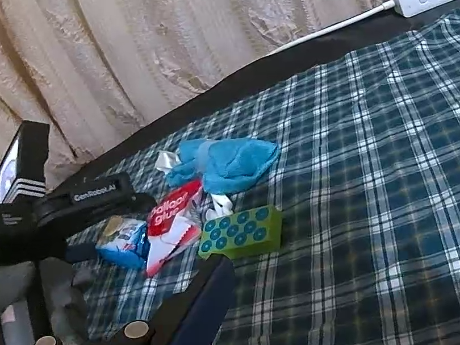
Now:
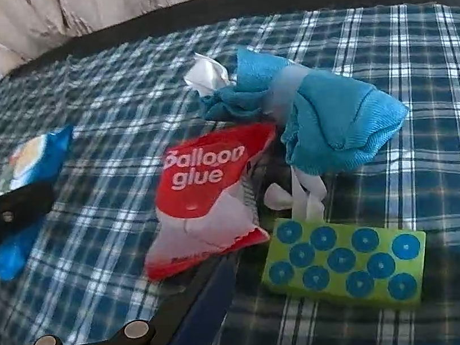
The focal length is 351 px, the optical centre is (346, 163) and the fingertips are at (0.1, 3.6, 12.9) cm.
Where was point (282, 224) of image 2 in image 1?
[206, 223]
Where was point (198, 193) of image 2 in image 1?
[167, 222]
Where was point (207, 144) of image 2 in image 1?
[170, 198]
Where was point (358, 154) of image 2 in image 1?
[242, 178]
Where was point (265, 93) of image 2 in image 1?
[195, 160]
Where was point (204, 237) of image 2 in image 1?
[169, 241]
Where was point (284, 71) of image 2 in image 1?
[202, 145]
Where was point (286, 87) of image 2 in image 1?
[203, 153]
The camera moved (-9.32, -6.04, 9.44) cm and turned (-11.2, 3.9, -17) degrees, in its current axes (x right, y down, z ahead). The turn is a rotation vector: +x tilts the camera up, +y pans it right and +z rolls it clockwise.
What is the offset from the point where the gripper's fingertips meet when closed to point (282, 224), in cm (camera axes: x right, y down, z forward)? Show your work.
Match in image 1: (206, 223)
Lens distortion: large, but it mostly cancels out here
With the camera's turn undone = (206, 223) rotated by (11.2, -3.9, 17) degrees = (177, 107)
Disparity in y = 107 - 224 = -117 px
Pixels from centre = 107 - 163 = -56 px
Depth = (focal length * move down - pixels from centre * move ahead) / disparity = (351 * (-6.04) - (-56) * 9.44) / (-117) = (-2120.04 - (-528.64)) / (-117) = -1591.4 / (-117) = 13.6 cm
Right of the camera = (x - centre x) * depth / focal length = (282 - 346) * 13.6 / 351 = -2.5 cm
Down from the camera = (y - centre y) * depth / focal length = (224 - 163) * 13.6 / 351 = 2.4 cm
Offset = (right, down, depth) - fingertips = (-2.5, 2.4, 13.6) - (0.1, 3.6, 12.9) = (-2.6, -1.2, 0.7) cm
Between the fingers? maybe
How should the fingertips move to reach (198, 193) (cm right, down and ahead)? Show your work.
Match in image 1: (167, 222)
Lens distortion: large, but it mostly cancels out here
With the camera's turn undone = (167, 222) rotated by (11.2, -3.9, 17) degrees = (136, 94)
Disparity in y = 94 - 193 = -99 px
Pixels from centre = 94 - 163 = -69 px
Depth = (focal length * move down - pixels from centre * move ahead) / disparity = (351 * (-6.04) - (-69) * 9.44) / (-99) = (-2120.04 - (-651.36)) / (-99) = -1468.68 / (-99) = 14.8 cm
Right of the camera ~ -6.7 cm
Down from the camera ~ 1.3 cm
Offset = (right, down, depth) - fingertips = (-6.7, 1.3, 14.8) - (0.1, 3.6, 12.9) = (-6.8, -2.3, 1.9) cm
Between the fingers? no
